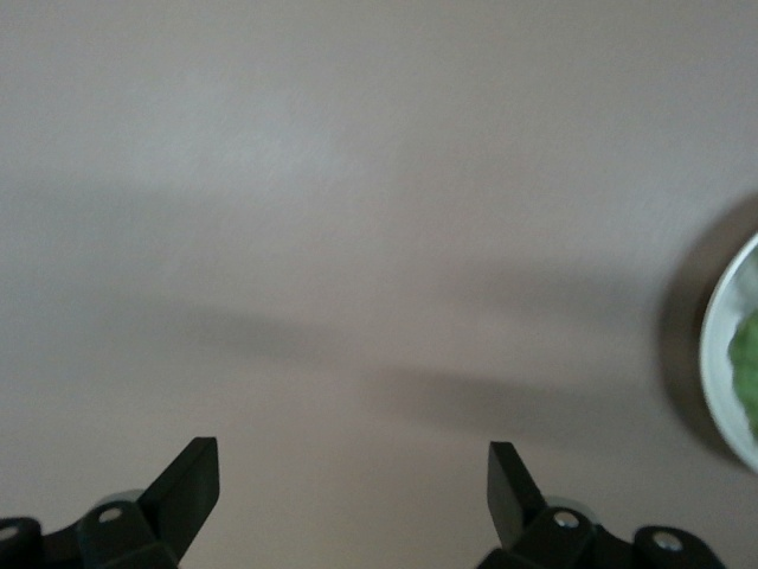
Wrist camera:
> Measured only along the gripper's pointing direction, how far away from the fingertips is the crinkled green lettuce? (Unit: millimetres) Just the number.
117
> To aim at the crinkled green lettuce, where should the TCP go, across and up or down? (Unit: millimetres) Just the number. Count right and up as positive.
230, 12
